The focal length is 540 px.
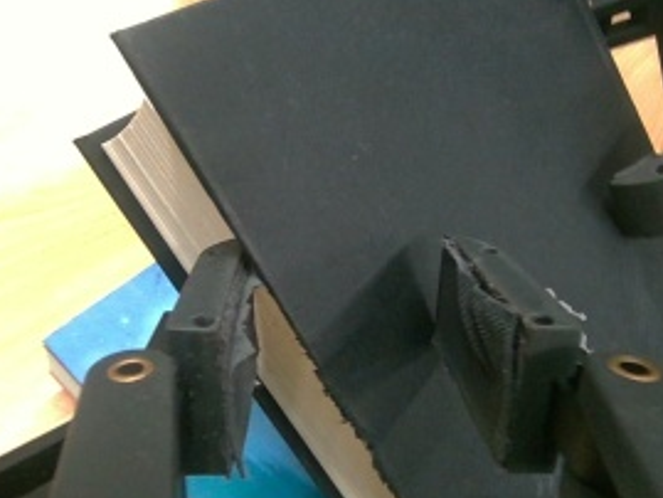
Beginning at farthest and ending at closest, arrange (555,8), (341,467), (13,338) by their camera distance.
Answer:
1. (13,338)
2. (555,8)
3. (341,467)

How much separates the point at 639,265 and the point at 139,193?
14.5 centimetres

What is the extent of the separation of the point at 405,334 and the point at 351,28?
0.07m

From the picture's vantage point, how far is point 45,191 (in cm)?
25.6

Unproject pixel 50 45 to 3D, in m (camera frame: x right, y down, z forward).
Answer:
(-0.171, -0.124, 0.312)

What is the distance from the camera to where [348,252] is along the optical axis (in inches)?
4.54

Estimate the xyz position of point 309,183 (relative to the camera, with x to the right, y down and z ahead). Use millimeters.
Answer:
(-5, -14, 112)

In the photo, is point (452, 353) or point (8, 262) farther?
point (8, 262)

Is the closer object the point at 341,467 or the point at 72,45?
the point at 341,467

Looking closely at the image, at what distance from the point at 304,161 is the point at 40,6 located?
12.38 inches

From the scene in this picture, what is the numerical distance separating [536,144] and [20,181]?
0.23 meters

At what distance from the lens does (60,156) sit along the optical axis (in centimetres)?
26.9

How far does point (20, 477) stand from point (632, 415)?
70 millimetres

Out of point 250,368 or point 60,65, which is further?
point 60,65

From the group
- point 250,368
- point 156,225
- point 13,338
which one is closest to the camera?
point 250,368

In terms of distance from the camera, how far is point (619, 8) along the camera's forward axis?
19.1 centimetres

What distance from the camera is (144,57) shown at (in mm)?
91

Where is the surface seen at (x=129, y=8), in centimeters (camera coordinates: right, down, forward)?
(-13.7, -16.2, 35.0)

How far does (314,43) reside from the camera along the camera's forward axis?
11.7cm

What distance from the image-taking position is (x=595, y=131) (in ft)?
0.54

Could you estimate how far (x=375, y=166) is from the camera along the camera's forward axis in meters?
0.12

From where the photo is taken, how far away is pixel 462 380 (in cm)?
9.2

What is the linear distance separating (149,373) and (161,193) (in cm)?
6.1
